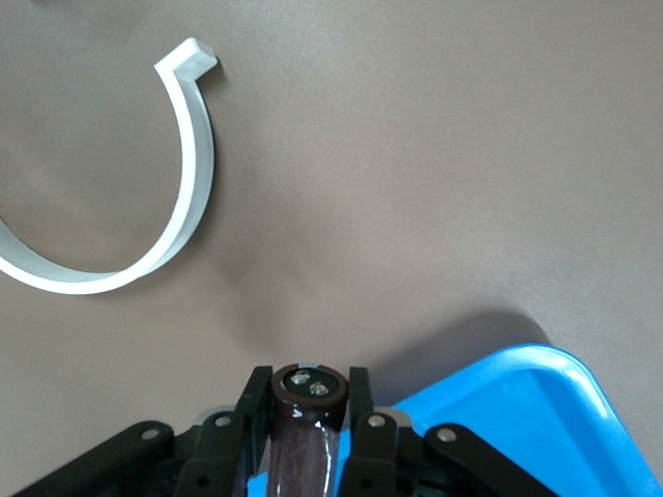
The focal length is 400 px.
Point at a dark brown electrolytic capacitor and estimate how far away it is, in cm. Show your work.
Location: (309, 392)
Edge pixels: (271, 430), (338, 433)
Span in the image = √((338 - 271)² + (433 - 430)²) = 67 px
True span ≈ 2.4 cm
Depth = focal length × true span / span in the image = 400 × 2.4 / 67 = 14.3 cm
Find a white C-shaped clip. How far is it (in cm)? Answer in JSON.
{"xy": [192, 59], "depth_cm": 20.6}
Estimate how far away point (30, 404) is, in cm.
27.8
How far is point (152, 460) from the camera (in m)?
0.104
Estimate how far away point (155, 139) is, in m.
0.236
